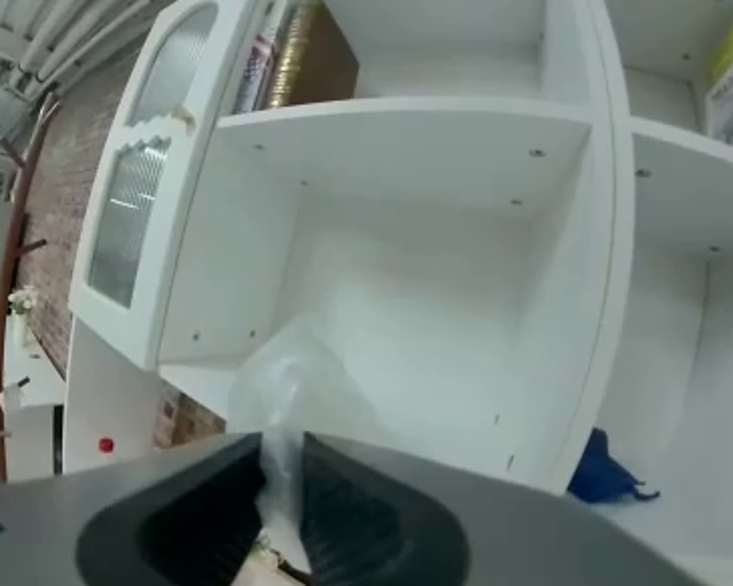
Q1. How far back from the lens is point (x=365, y=371)? Report lengths in m.
A1. ~0.479 meters

Q2. How far is point (x=57, y=154) from me, looking through this camera? Report lengths in m.
A2. ~1.232 meters

Q3. How far is point (x=365, y=371) located from point (x=440, y=333)? Report lengths in m.
A3. ~0.127 meters

Q4. Any idea how far point (x=150, y=158) is from point (x=385, y=299)? Report lengths in m.
A4. ~0.412 meters

Q5. If I'm looking through this camera, how far away is point (x=280, y=226)? Report lengths in m.
A5. ~0.492 meters

Q6. How distant is point (x=141, y=226) from point (x=280, y=226)? Report lengths in m.
A6. ~0.227 meters

